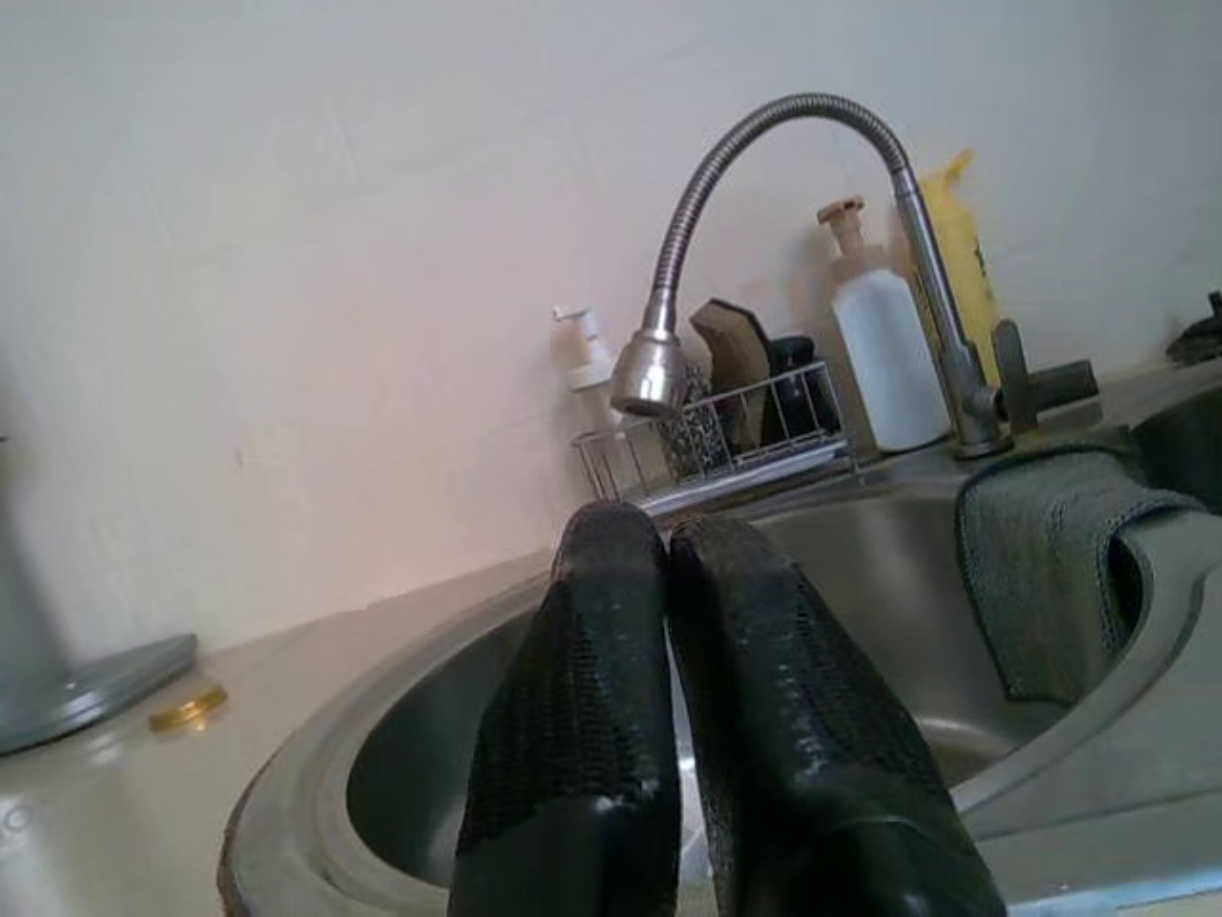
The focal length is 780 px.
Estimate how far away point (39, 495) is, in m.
0.76
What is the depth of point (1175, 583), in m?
0.27
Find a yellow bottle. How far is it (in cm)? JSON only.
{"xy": [951, 218], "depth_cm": 57.7}
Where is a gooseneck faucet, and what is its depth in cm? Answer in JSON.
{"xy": [646, 381], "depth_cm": 40.1}
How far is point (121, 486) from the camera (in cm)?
74.5
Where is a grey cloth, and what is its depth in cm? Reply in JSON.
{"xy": [1041, 516], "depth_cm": 38.4}
